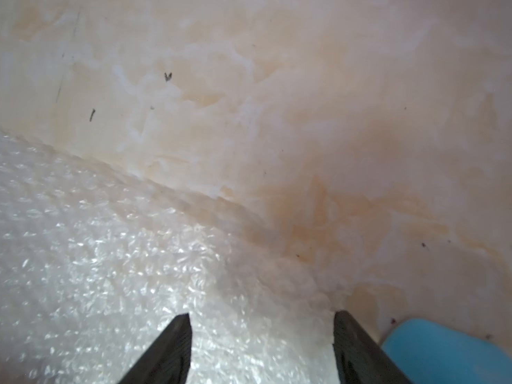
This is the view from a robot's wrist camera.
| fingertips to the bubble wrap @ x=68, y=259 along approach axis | 4.0 centimetres |
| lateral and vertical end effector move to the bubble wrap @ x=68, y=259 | left by 10.7 centimetres, up by 0.3 centimetres |
